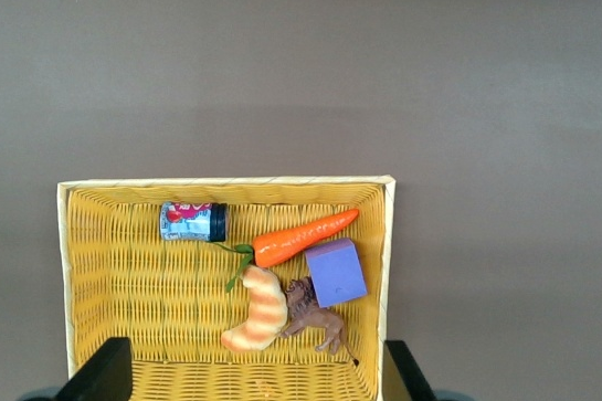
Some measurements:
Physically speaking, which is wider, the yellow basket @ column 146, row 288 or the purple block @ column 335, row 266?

The yellow basket.

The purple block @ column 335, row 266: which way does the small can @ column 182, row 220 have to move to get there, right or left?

Right.

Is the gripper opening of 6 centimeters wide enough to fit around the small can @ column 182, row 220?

Yes.

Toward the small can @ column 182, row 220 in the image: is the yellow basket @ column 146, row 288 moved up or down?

Up.

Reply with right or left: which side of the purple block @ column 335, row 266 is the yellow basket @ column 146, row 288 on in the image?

Left.

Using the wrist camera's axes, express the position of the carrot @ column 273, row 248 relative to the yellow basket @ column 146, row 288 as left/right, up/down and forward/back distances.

Right by 17.0 centimeters; up by 6.0 centimeters; back by 3.9 centimeters.

